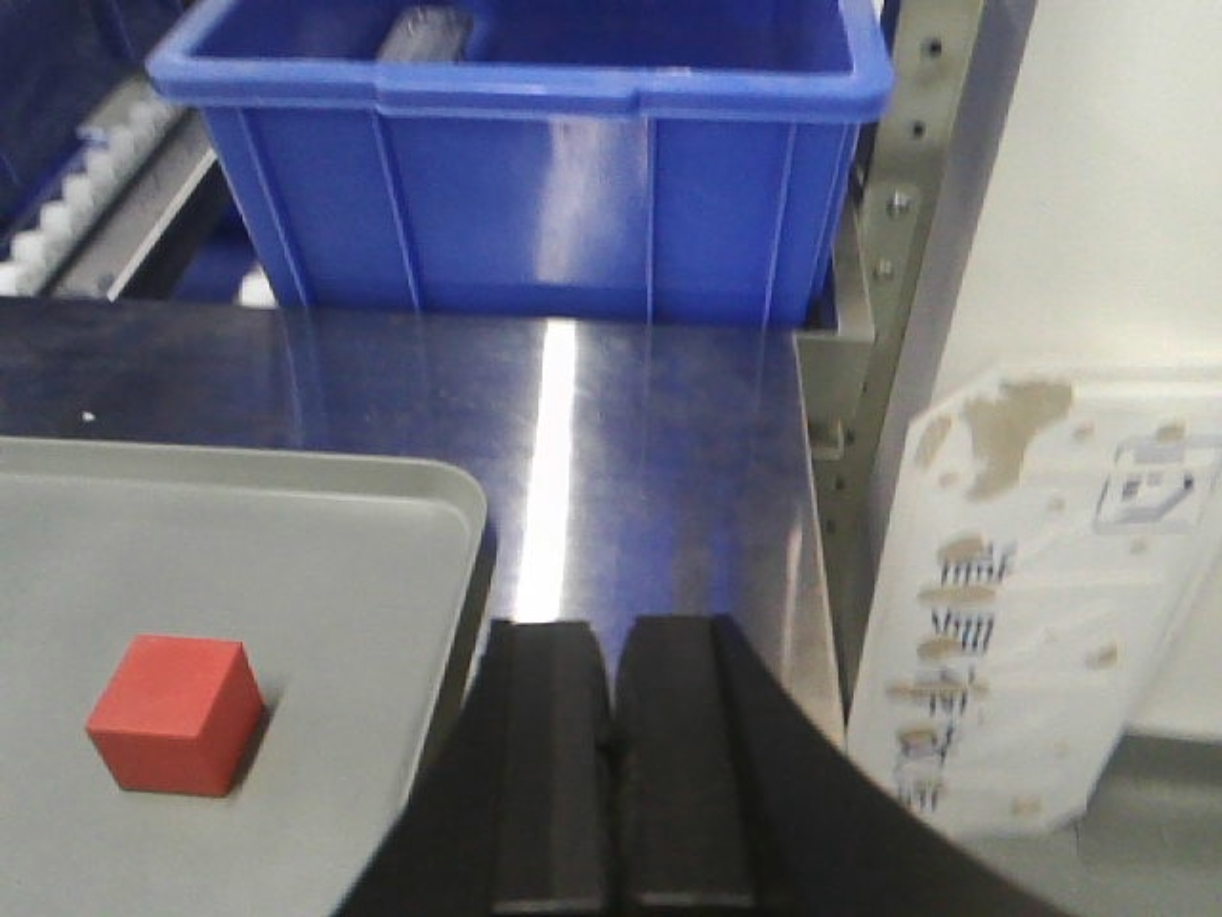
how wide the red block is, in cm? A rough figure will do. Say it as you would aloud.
Five centimetres.
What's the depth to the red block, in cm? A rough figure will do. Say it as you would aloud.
Twenty-nine centimetres.
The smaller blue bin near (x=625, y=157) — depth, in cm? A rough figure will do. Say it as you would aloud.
Forty-six centimetres.
